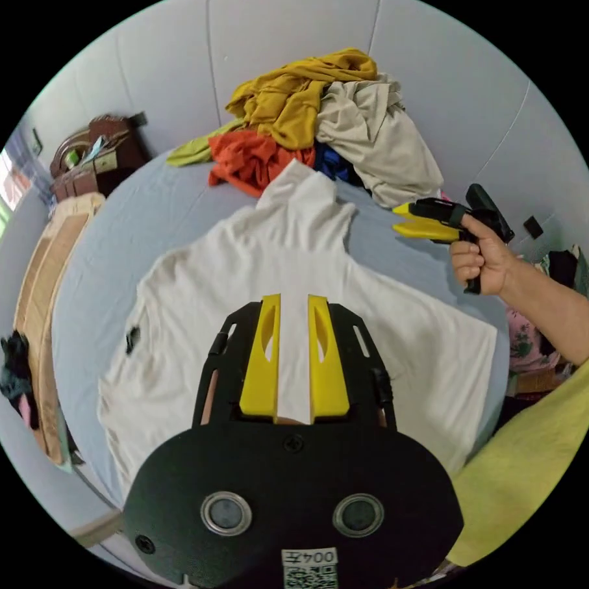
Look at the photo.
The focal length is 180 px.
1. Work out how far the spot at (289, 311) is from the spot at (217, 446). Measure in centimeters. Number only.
33.6
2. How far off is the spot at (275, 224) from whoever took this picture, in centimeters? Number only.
44.4
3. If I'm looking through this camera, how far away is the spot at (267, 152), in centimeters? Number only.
42.9
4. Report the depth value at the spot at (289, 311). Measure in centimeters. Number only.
37.7
